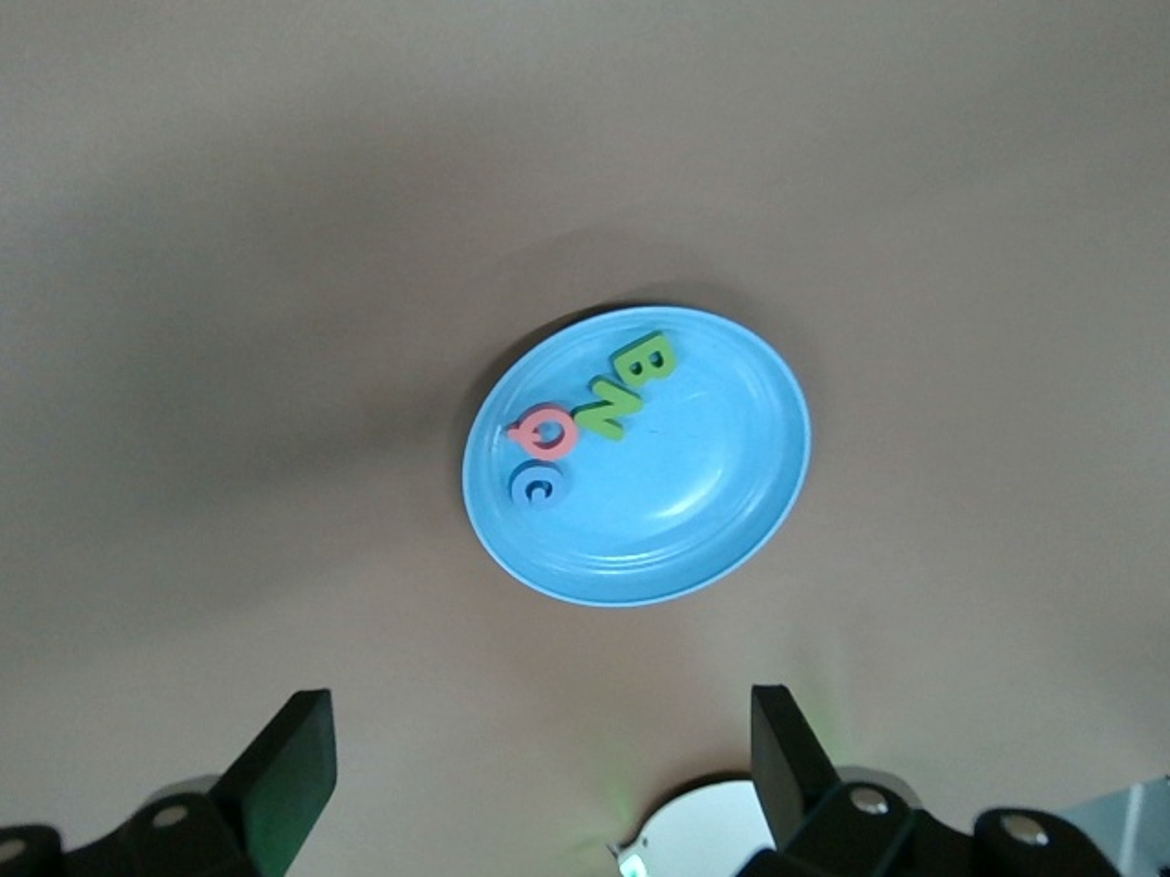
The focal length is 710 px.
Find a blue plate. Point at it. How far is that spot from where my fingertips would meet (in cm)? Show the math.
Where the fingertips would meet: pixel (542, 698), depth: about 16.4 cm
Blue plate: pixel (635, 519), depth: about 43.8 cm
Ahead = object depth - fingertip depth = 43.8 - 16.4 = 27.4 cm
Right of the fingertips: about 3.9 cm
Down from the fingertips: about -1.1 cm
Straight-line distance = sqrt(ahead^2 + right^2 + down^2) = sqrt(27.4^2 + 3.9^2 + (-1.1)^2) = 27.7 cm
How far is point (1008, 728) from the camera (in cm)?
62.6
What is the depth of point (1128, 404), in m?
0.454
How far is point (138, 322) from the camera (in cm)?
33.9
